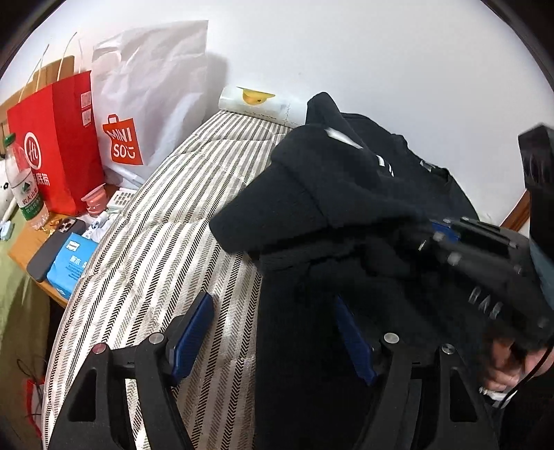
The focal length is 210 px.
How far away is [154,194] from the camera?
5.94 inches

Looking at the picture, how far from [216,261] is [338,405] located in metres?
0.111

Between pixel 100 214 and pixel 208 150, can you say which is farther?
pixel 100 214

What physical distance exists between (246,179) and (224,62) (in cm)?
28.5

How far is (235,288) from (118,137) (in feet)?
1.086

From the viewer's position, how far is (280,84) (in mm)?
307

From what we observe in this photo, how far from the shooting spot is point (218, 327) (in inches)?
4.13

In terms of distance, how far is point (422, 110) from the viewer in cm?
28.3

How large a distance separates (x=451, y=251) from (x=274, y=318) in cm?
10.2

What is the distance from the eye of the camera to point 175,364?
74 millimetres

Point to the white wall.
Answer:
(380, 52)

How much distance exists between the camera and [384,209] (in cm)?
10.6

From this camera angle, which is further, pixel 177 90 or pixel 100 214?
pixel 100 214

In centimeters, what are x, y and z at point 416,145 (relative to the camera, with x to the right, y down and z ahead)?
(29.6, -19.5, 33.8)

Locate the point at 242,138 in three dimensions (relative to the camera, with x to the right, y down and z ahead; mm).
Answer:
(-40, -128, 248)

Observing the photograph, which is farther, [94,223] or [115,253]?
[94,223]

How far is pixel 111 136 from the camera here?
252 millimetres

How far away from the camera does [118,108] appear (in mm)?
210
